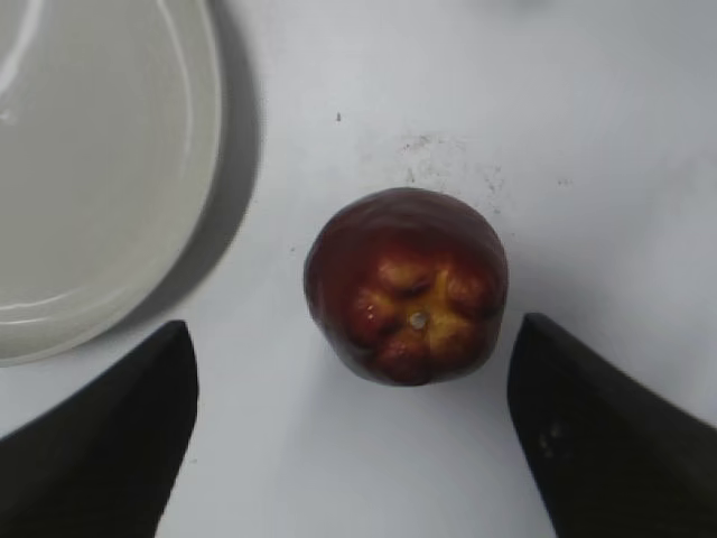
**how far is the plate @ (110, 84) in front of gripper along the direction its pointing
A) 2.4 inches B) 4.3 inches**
A

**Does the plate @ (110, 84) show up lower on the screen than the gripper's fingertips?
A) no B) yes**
A

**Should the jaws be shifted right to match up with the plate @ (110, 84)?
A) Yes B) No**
B

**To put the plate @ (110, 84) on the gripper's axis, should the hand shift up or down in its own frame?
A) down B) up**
B

